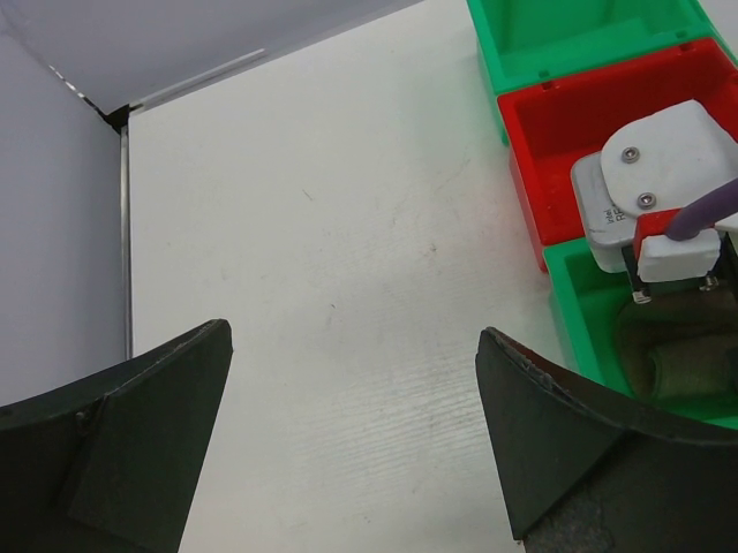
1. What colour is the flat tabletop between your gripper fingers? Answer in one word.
White
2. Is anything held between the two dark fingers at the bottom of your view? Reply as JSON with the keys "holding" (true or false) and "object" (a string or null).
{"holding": false, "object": null}
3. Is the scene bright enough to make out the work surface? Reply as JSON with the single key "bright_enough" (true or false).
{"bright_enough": true}
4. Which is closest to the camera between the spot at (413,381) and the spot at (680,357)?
spot at (680,357)
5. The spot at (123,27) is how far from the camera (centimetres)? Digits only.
48.4
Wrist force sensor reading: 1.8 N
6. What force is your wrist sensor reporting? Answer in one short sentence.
The wrist force sensor reads 1.8 N.
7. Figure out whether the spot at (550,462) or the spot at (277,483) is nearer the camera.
spot at (550,462)
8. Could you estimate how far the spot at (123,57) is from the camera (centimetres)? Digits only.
51.2
